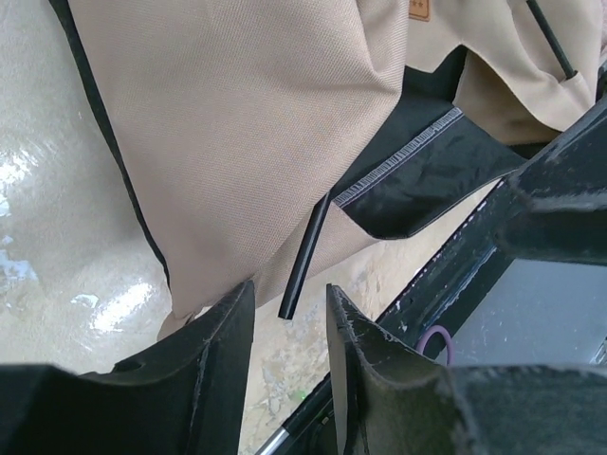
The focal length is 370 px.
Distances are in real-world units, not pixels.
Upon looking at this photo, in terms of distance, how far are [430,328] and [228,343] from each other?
0.385 meters

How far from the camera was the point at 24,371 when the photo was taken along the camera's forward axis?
34 mm

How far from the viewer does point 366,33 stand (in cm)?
12.9

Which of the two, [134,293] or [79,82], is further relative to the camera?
[134,293]

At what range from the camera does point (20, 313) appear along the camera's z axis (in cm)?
22.5

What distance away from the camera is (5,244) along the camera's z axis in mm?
215

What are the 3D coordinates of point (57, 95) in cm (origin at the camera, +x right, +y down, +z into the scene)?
(-14.9, -8.0, 21.6)

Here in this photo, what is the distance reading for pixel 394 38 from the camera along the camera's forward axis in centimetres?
13.4

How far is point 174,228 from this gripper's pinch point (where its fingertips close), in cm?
5.7

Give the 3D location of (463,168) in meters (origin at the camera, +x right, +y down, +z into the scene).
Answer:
(0.114, -0.046, 0.274)

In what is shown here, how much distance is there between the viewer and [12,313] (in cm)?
22.3

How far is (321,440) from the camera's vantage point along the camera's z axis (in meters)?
0.340

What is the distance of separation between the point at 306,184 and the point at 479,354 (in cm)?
46.7

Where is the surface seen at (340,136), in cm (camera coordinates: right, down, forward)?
(1.2, -3.4, 13.6)

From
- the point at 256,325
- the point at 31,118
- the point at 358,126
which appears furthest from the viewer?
the point at 256,325

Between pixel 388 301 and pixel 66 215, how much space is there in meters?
0.302

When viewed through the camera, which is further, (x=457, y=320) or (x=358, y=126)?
(x=457, y=320)

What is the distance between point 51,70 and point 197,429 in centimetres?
23.4

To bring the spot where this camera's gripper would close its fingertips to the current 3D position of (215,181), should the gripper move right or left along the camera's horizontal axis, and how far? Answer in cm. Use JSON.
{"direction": "left", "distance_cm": 2.8}

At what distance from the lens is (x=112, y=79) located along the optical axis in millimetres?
150

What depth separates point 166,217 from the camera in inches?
6.24

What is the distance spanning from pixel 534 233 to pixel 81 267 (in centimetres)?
25.7

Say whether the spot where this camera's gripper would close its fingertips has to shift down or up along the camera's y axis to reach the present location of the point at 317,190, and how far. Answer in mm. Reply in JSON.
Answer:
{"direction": "up", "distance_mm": 40}

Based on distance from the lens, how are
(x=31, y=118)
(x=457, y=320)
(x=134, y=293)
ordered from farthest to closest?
(x=457, y=320), (x=134, y=293), (x=31, y=118)

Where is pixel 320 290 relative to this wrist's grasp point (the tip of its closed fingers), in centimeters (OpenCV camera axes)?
(1.8, 3.1, 19.7)

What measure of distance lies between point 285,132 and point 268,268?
60 mm
